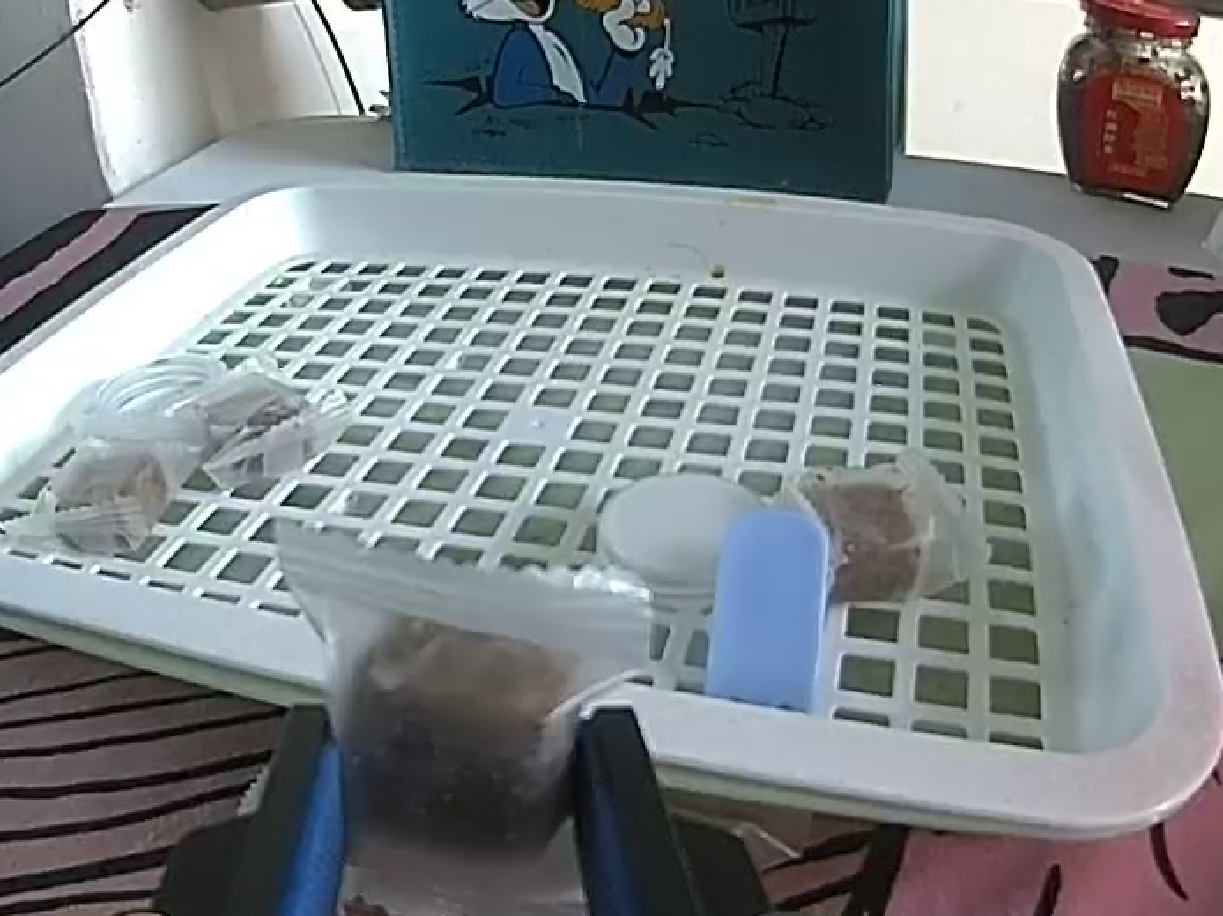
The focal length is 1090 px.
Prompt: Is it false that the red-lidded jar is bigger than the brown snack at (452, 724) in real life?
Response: no

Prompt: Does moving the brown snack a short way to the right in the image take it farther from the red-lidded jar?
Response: no

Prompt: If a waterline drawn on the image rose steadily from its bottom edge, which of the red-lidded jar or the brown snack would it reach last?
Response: the red-lidded jar

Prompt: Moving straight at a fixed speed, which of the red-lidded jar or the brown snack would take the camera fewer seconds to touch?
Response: the brown snack

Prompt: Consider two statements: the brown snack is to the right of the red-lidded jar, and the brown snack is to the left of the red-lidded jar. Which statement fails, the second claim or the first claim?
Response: the first claim

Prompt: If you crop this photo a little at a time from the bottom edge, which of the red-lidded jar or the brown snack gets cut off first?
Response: the brown snack

